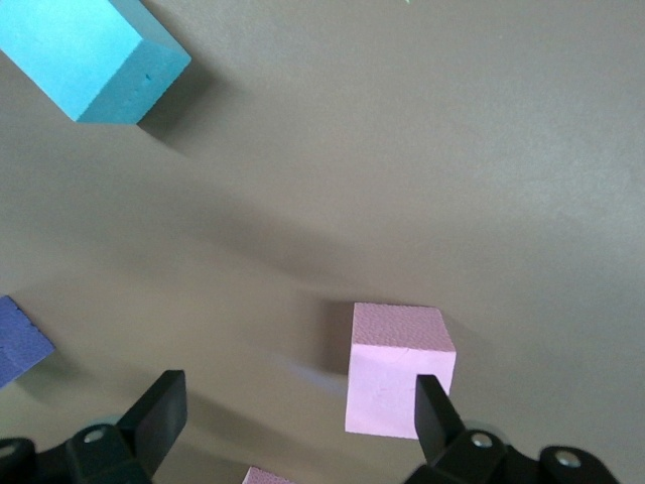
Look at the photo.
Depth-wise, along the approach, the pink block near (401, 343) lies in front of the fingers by 6.2 centimeters.
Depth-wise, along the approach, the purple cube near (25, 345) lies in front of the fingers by 13.3 centimeters.
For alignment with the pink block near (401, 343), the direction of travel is right.
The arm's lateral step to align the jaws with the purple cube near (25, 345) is 22.2 centimeters left.
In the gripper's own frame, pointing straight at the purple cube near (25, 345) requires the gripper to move down.
